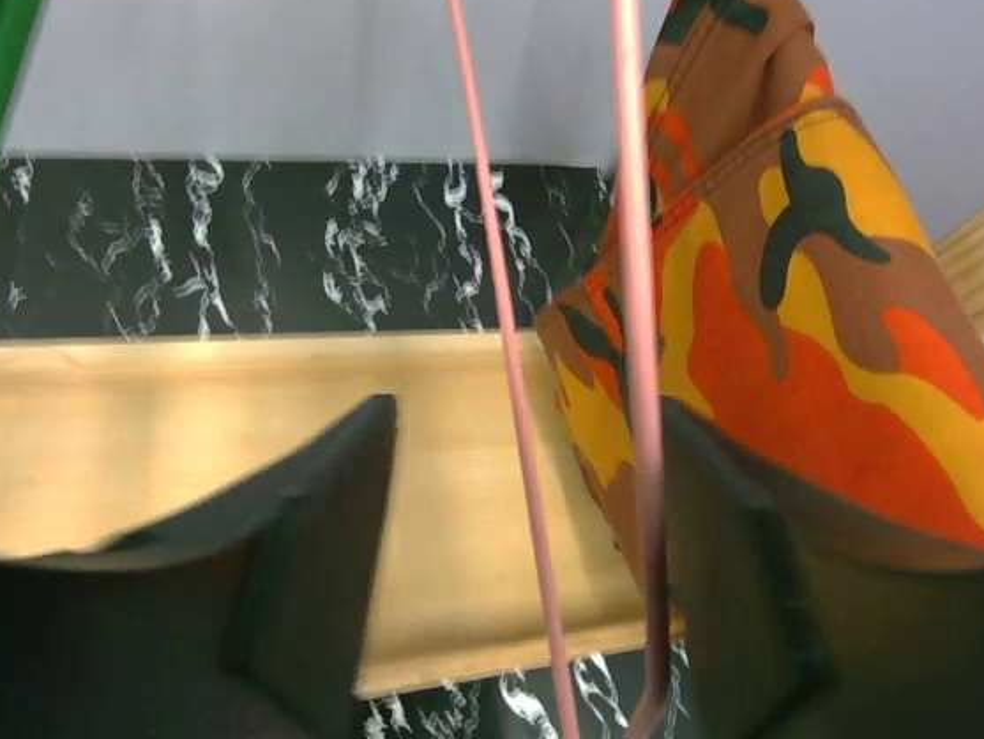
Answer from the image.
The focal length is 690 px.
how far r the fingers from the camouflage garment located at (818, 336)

The fingertips are 16.4 cm from the camouflage garment located at (818, 336).

